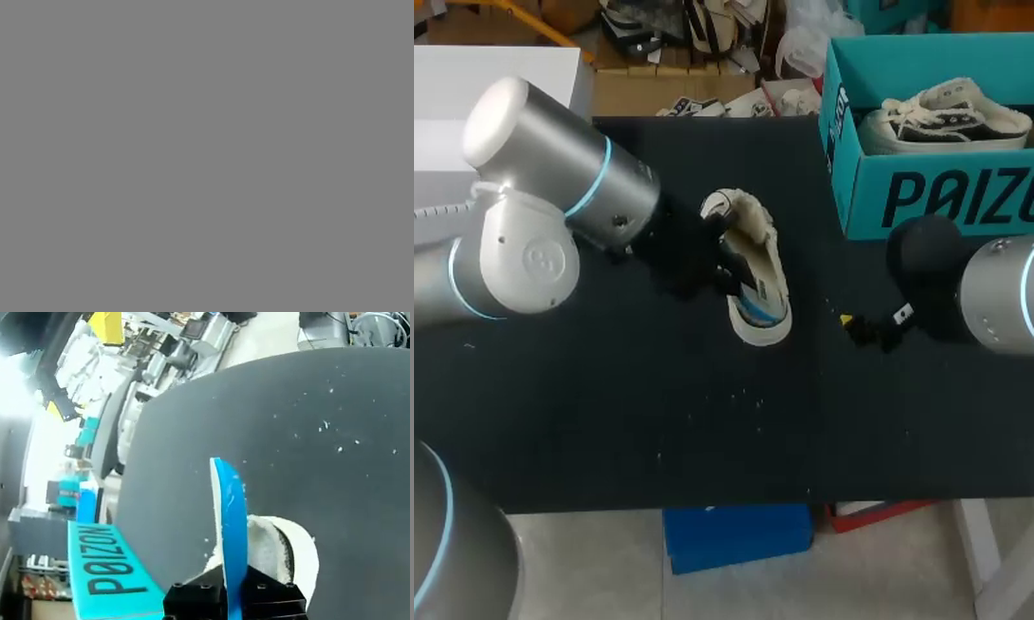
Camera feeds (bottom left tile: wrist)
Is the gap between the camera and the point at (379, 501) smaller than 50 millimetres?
no
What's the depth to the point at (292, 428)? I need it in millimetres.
179 millimetres
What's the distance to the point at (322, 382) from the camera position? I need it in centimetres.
16.3 centimetres
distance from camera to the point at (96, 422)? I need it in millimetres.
2460 millimetres
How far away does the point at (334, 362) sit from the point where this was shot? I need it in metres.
0.156 metres
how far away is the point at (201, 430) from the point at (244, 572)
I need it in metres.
0.240 metres
